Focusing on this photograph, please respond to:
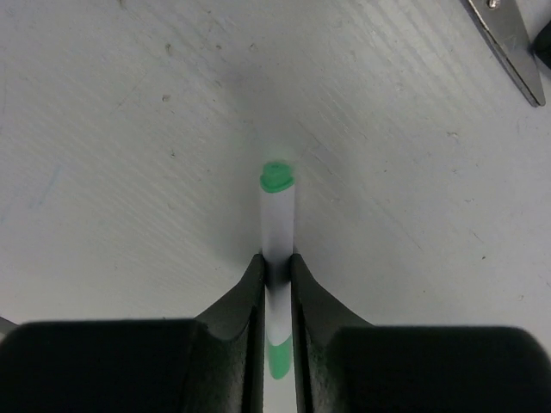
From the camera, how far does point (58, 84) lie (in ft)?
0.369

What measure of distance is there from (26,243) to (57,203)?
31 millimetres

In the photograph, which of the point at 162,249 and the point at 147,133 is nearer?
the point at 147,133

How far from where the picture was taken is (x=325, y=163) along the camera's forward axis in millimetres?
125

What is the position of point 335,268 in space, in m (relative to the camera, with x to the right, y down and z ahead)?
(0.024, 0.026, 0.152)

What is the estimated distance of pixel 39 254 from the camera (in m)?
0.153

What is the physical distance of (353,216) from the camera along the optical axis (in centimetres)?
13.7

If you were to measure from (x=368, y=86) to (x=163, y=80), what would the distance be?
0.067 m

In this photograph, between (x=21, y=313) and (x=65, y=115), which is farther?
(x=21, y=313)

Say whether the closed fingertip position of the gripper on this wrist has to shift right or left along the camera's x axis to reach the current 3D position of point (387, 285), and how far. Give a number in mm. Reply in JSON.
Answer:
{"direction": "right", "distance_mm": 50}

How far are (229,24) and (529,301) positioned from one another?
0.579 feet

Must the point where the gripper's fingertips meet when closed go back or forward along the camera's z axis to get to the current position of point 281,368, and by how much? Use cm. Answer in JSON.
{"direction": "forward", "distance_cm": 3.8}

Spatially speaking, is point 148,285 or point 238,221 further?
point 148,285

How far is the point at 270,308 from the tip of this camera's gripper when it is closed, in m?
0.027

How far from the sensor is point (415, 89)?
110mm

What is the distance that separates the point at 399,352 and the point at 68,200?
0.144 meters

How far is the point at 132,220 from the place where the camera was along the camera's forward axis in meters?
0.141

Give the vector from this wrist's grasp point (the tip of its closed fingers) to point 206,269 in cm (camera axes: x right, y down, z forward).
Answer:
(-3.3, 0.9, 0.5)

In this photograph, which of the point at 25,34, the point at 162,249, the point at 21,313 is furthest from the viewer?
the point at 21,313

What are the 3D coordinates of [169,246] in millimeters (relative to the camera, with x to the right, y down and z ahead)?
(-50, 15, 148)

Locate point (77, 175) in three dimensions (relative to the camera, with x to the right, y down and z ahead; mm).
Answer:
(-80, -14, 131)

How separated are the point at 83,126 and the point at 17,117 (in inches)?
0.91

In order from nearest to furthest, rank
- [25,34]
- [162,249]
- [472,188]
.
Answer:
1. [25,34]
2. [472,188]
3. [162,249]

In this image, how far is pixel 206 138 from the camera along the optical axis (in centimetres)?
12.1

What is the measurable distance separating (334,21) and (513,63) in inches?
2.26

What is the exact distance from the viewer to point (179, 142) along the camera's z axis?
0.122 m

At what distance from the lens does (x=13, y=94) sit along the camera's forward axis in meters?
0.115
